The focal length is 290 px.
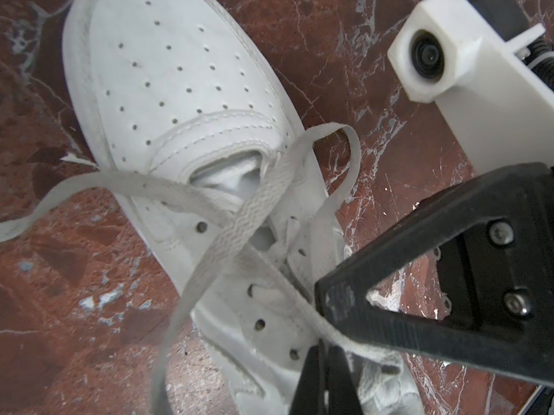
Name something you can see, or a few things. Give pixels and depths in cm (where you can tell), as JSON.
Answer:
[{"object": "flat white lace", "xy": [228, 228]}, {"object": "sneaker", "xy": [166, 76], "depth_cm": 11.1}]

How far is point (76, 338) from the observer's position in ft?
0.55

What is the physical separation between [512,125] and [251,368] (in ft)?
0.44

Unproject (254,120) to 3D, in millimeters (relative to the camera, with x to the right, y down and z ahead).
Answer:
(-8, -33, 119)

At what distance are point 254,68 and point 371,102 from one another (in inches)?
4.50

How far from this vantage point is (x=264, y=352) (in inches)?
4.13

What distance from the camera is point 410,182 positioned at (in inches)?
9.06

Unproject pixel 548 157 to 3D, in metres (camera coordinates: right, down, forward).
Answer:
(0.104, -0.018, 0.094)

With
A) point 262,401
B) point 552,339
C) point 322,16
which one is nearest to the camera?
point 552,339

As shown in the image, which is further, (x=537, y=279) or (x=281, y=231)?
(x=281, y=231)

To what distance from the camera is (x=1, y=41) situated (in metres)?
0.14

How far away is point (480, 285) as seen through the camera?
0.09 meters

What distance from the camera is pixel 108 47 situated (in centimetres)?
11.1

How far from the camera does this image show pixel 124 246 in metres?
0.17

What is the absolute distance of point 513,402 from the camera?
32.3cm

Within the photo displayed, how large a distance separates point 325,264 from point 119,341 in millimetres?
126

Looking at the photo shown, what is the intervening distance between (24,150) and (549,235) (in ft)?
0.70

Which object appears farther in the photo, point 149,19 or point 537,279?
point 149,19
